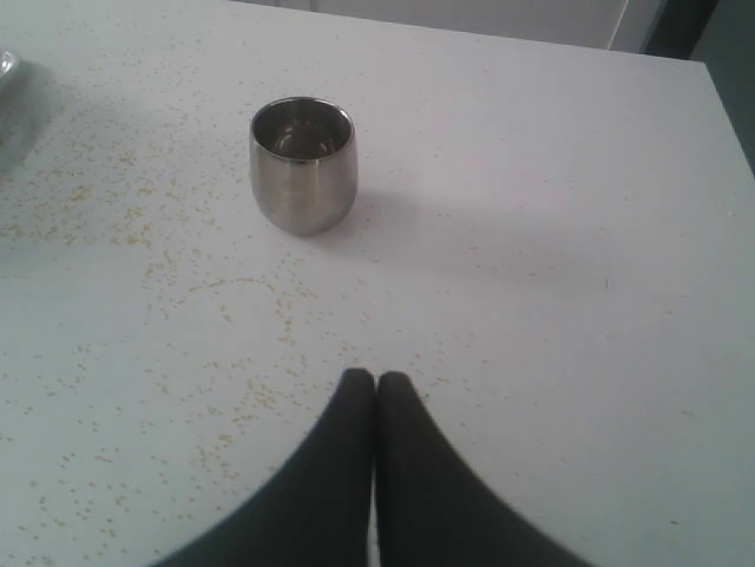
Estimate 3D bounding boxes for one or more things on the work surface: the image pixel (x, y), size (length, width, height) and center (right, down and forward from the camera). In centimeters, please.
- stainless steel cup: [303, 168]; [6.8, 6.8, 7.8]; [-5.0, -7.7, 40.4] cm

